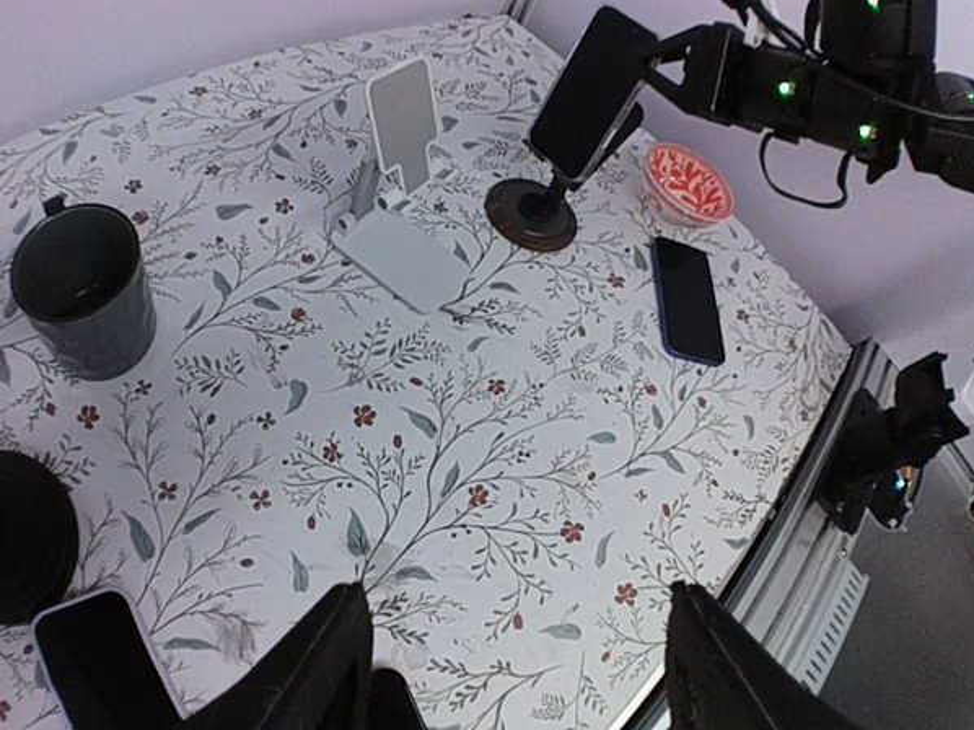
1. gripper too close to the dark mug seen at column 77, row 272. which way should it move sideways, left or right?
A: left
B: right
B
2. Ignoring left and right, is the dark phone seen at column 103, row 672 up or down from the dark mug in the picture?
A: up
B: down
B
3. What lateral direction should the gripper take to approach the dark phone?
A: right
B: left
B
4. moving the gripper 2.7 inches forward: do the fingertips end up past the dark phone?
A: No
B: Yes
B
